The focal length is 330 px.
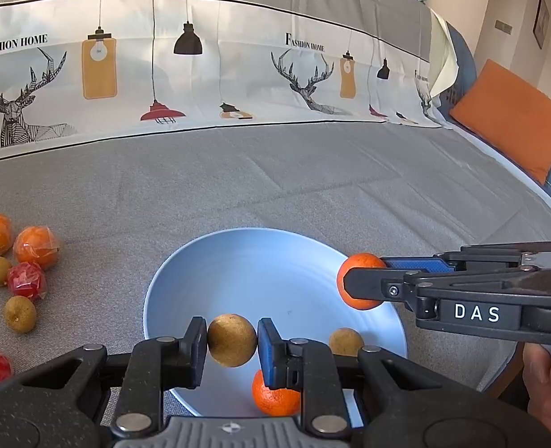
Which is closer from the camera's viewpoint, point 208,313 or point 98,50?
point 208,313

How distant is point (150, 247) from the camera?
0.288 m

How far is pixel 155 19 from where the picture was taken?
0.482 m

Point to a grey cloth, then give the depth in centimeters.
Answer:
(288, 179), 44.6 centimeters

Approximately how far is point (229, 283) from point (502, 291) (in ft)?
0.684

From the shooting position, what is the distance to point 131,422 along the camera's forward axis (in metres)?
0.053

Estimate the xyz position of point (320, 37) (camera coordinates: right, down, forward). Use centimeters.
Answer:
(11.9, -44.7, 71.1)

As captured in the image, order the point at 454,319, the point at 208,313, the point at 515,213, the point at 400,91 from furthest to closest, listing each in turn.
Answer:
1. the point at 400,91
2. the point at 515,213
3. the point at 208,313
4. the point at 454,319

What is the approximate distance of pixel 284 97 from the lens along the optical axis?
0.706 m

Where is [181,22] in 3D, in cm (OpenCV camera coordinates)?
(-15.9, -37.3, 51.3)

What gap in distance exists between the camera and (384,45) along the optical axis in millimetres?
859

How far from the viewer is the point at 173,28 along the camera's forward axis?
0.510 meters

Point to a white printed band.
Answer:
[198,72]

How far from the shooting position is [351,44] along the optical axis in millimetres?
776

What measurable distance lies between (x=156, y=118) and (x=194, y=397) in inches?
18.26

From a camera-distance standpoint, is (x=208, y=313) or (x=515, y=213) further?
(x=515, y=213)

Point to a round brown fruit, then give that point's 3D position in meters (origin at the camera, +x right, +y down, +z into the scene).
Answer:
[232,341], at (-0.017, 0.049, 0.134)

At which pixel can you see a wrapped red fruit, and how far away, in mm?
[26, 280], 191 mm

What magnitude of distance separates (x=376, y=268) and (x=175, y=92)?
0.515 meters

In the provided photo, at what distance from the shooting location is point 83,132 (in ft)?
1.403

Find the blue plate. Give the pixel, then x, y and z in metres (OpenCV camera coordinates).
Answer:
[198, 269], at (-0.061, 0.036, 0.261)

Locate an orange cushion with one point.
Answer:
(512, 119)

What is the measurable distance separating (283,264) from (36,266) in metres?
0.210
